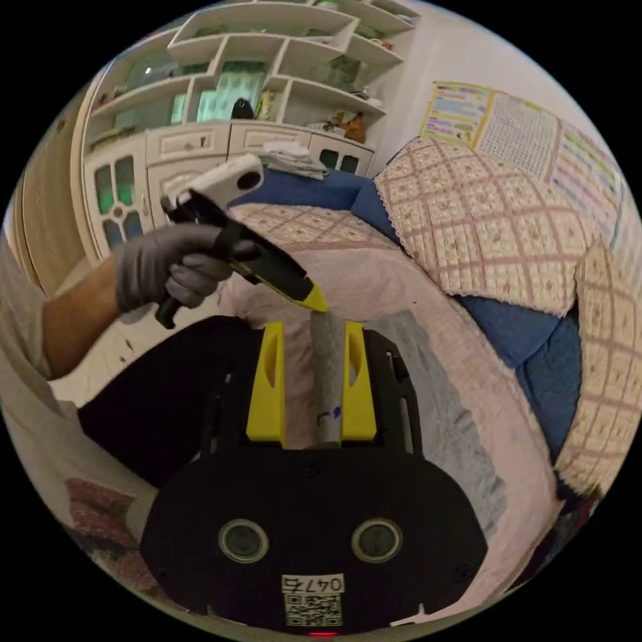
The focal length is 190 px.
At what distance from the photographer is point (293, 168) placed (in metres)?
0.688

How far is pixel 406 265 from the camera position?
0.630 m

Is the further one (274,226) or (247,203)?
(247,203)

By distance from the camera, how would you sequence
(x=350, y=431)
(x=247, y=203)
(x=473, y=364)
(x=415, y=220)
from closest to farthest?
(x=350, y=431) < (x=473, y=364) < (x=415, y=220) < (x=247, y=203)

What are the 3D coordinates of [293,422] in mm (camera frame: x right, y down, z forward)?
(-44, 135, 246)

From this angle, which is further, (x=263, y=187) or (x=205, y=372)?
(x=263, y=187)

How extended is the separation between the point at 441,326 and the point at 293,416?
42.3cm

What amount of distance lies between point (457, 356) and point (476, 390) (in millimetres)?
94

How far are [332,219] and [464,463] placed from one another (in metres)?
0.968

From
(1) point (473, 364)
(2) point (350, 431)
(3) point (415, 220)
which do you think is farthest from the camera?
(3) point (415, 220)

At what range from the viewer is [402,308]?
44.9cm

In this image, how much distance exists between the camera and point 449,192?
0.520 metres

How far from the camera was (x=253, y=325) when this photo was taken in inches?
13.58

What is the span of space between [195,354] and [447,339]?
21.37 inches

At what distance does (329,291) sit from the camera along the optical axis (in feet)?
1.404

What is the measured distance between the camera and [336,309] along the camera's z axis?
39.3cm

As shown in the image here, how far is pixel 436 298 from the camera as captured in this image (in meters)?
0.535

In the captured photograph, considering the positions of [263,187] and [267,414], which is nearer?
[267,414]

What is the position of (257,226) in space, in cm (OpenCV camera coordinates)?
(-24.8, -37.1, 60.7)

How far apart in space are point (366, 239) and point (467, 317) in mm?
490

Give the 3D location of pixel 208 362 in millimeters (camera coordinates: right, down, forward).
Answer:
(-183, 56, 262)

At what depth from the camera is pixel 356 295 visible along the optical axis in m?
0.440

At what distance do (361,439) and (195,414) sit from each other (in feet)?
0.906
